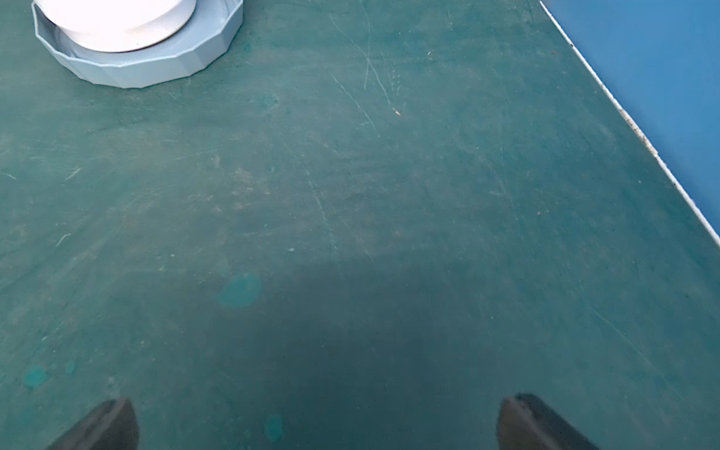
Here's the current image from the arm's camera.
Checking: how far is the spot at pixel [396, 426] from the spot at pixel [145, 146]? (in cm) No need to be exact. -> About 19 cm.
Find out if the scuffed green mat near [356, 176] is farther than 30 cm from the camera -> No.
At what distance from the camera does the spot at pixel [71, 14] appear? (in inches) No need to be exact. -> About 8 in.
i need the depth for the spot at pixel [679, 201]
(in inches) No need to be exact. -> About 10 in.
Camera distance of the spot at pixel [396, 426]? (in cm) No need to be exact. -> About 16 cm.
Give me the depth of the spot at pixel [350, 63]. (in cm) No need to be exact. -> About 28 cm.
